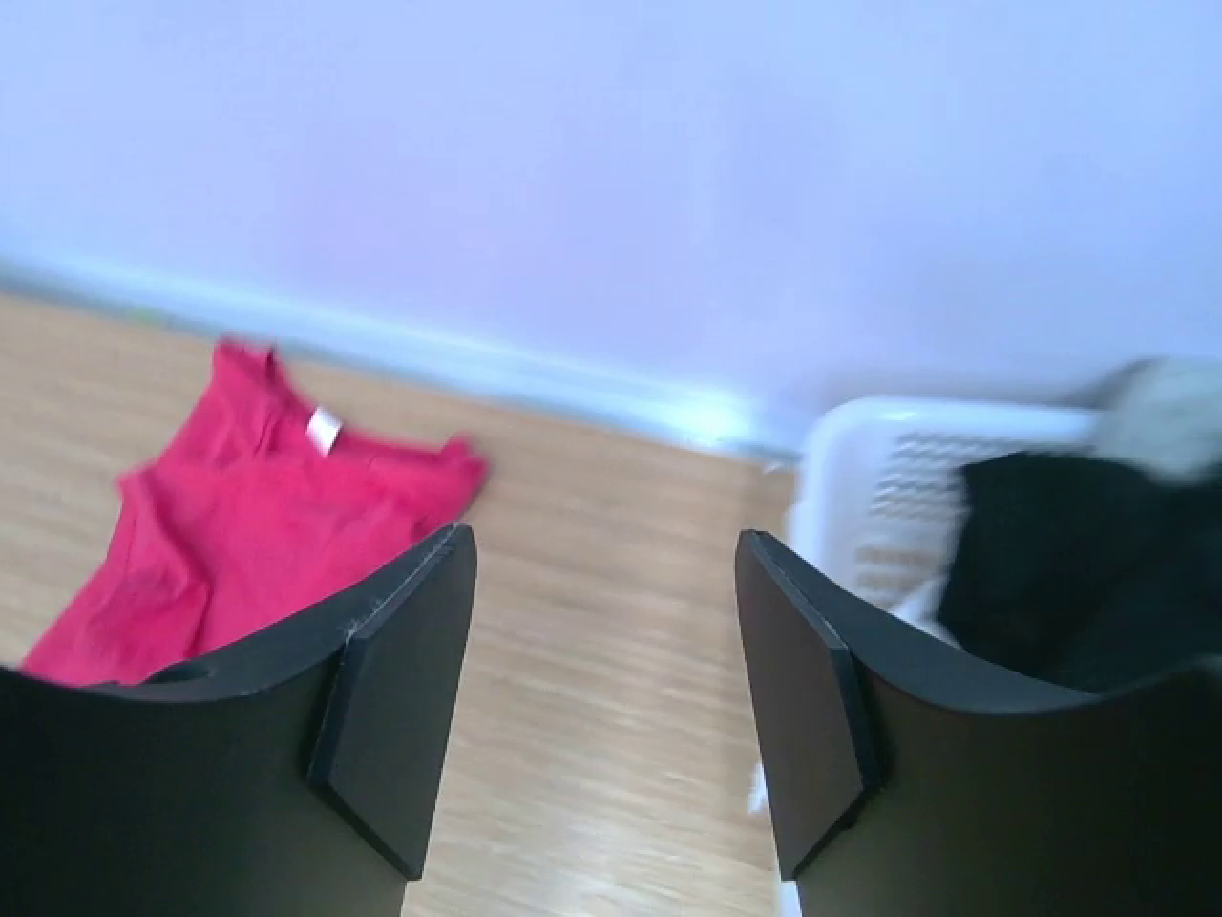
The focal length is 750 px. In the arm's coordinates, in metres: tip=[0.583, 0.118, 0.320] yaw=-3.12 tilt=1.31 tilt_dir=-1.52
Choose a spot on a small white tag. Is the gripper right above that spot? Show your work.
Small white tag: at (325, 425)
Going straight down, the gripper lands at: (655, 717)
Gap right in the picture ≈ -0.222 m
Gap up in the picture ≈ 0.187 m
Picture right, in the arm's axes = (cos(yaw), sin(yaw)) = (cos(-3.12), sin(-3.12)) = (-1.000, -0.022)
Picture up, in the arm's axes = (-sin(yaw), cos(yaw)) = (0.022, -1.000)
Move = gap right * picture right + gap up * picture up = -0.222 * (-1.000, -0.022) + 0.187 * (0.022, -1.000) = (0.226, -0.182) m
Target = tip + move = (0.583, 0.118) + (0.226, -0.182) = (0.809, -0.064) m
Distance to move = sqrt(0.226^2 + (-0.182)^2) = 0.290 m
Lined up (within 0.02 m)? 0.290 >= 0.02, so no
